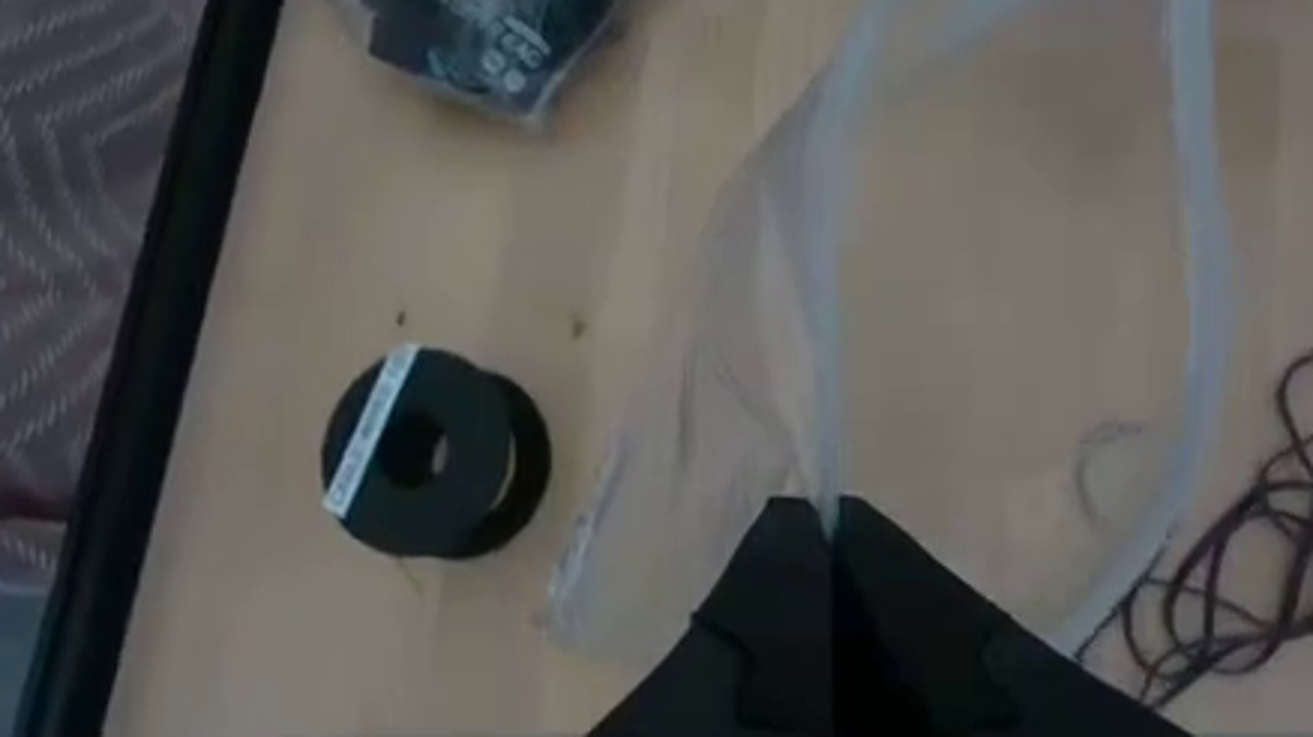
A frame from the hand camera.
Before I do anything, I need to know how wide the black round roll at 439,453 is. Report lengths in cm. 7.3 cm
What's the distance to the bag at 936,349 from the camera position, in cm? 31.0 cm
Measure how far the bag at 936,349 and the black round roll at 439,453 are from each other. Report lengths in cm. 16.5 cm
